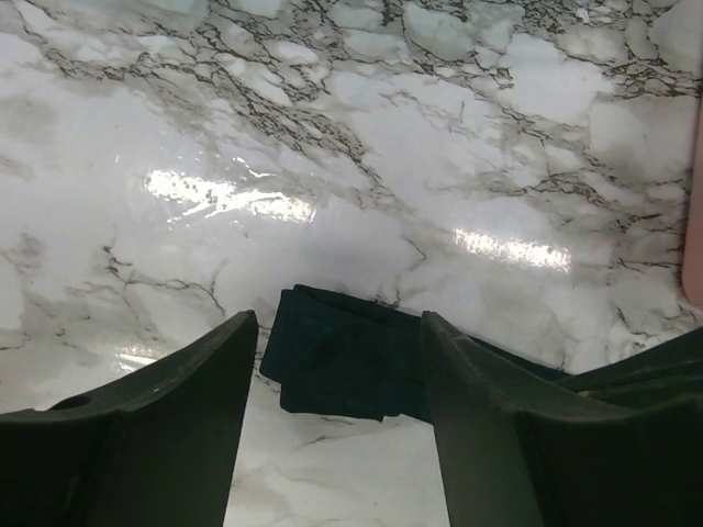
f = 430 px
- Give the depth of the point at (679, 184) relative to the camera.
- 24.4 cm.
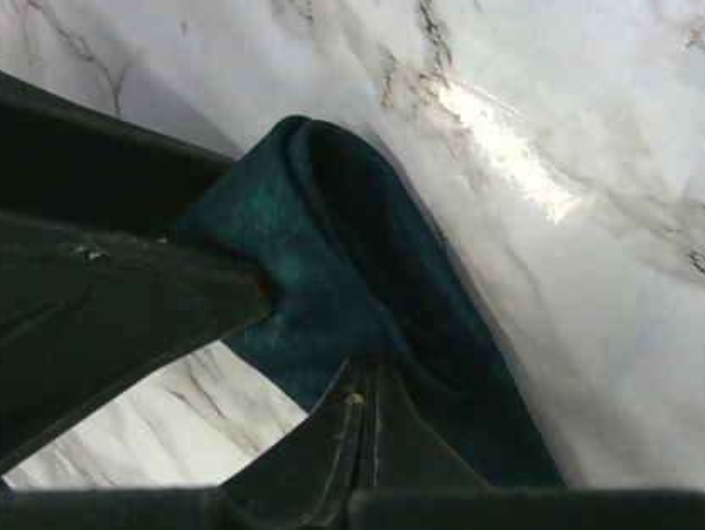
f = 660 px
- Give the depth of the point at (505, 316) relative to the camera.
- 14.3 cm.
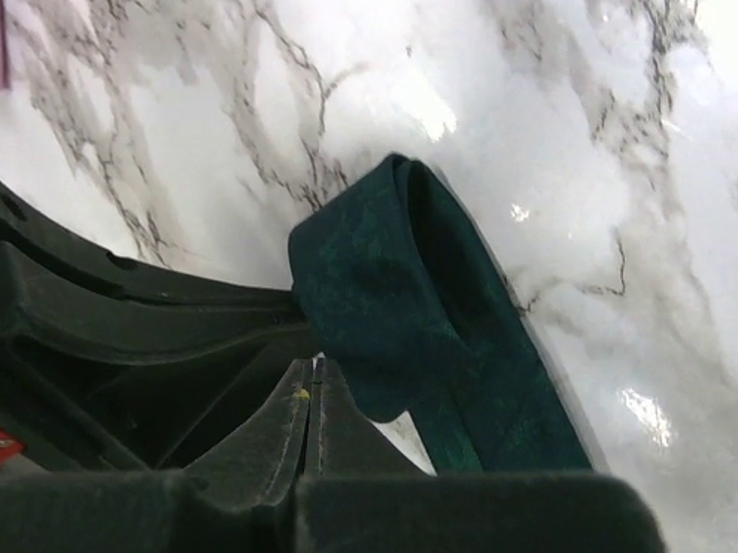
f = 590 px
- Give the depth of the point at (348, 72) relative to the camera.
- 19.0 cm.
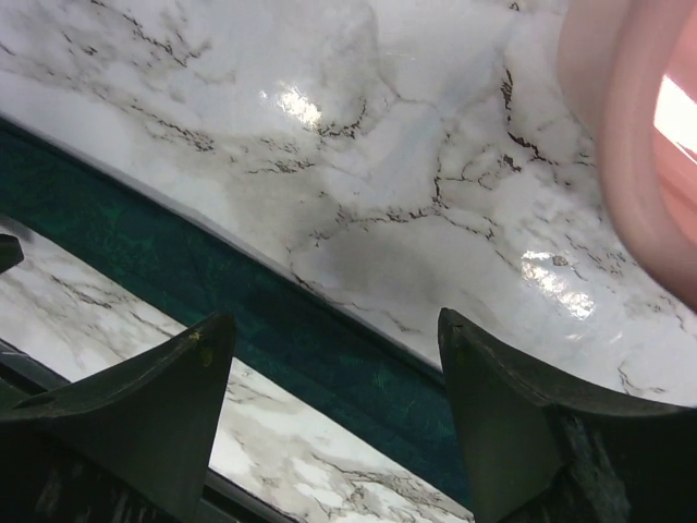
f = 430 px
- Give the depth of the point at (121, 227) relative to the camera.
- 15.9 cm.
